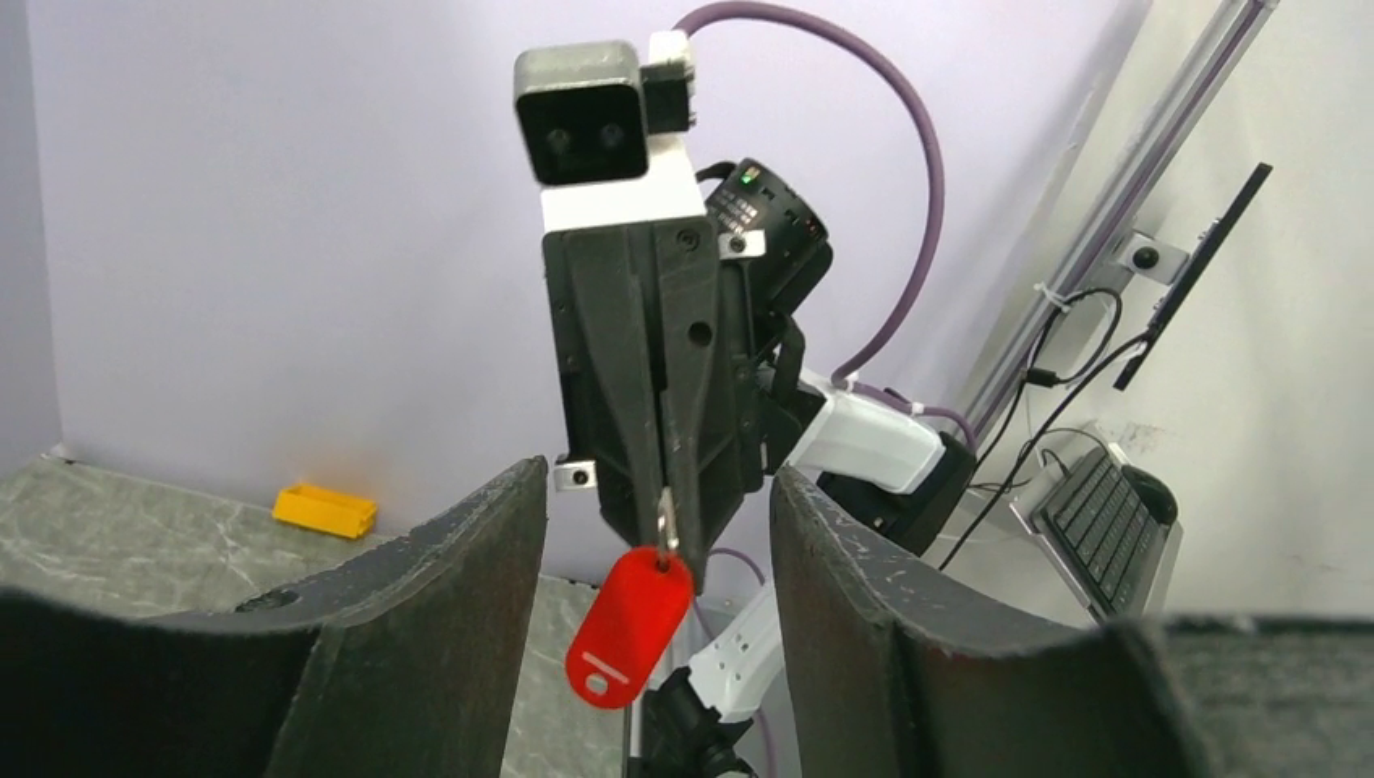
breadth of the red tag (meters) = 0.021
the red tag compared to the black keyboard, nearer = red tag
